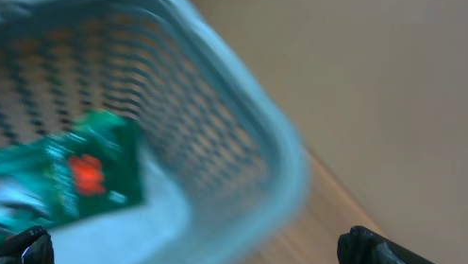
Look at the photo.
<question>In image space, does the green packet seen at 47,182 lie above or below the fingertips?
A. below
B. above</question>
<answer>B</answer>
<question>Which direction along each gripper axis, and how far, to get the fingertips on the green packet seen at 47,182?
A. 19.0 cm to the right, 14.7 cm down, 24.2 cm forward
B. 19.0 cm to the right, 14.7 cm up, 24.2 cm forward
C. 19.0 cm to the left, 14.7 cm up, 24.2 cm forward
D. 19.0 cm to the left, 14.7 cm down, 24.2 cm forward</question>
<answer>D</answer>
